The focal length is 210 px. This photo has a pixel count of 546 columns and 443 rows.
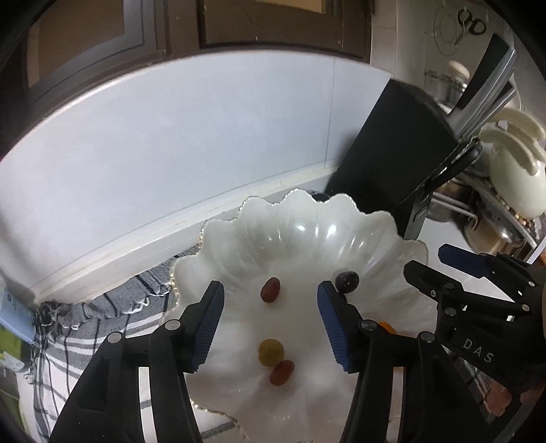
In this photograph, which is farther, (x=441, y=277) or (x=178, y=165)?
(x=178, y=165)

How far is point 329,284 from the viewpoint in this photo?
0.11 m

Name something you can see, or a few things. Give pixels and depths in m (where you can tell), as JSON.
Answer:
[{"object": "grey-striped cloth", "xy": [102, 323], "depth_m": 0.198}, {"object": "black knife block", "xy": [392, 150], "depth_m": 0.203}, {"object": "yellow-green grape", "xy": [270, 353], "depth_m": 0.173}, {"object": "white scalloped glass bowl", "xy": [307, 224]}, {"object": "dark blueberry", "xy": [346, 281], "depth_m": 0.222}]

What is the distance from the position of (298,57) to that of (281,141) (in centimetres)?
12.7

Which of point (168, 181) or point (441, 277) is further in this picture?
point (168, 181)

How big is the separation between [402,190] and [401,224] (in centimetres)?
4.8

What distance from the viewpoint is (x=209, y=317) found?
8.7cm

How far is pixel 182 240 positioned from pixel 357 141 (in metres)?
0.28

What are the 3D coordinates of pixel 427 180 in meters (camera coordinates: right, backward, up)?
(0.177, -0.183, 0.058)

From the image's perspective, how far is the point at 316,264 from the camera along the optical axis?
261mm

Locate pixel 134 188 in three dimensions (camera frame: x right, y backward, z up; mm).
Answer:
(-162, -209, 51)

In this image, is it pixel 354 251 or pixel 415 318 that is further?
pixel 354 251

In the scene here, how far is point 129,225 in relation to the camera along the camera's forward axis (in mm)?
233

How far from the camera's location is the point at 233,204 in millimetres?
293

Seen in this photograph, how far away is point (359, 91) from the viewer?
28.0 cm

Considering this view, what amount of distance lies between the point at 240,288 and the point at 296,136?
22.6cm

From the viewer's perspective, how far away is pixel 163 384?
0.04 metres

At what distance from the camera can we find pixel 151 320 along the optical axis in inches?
8.42
